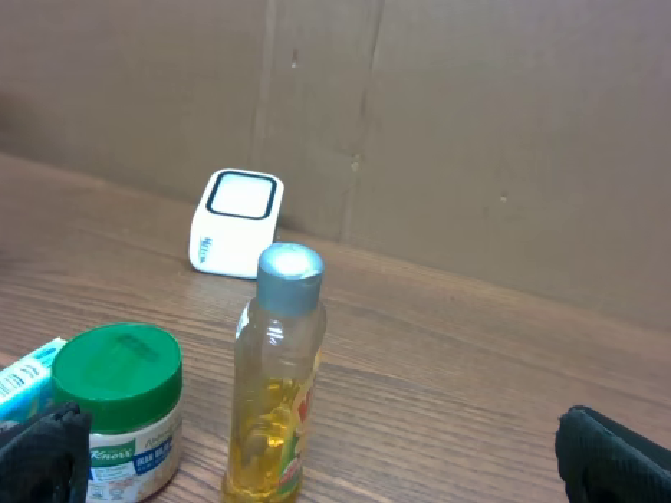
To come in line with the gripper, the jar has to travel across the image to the right.
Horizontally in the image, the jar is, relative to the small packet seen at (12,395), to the right.
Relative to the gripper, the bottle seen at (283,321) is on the left.
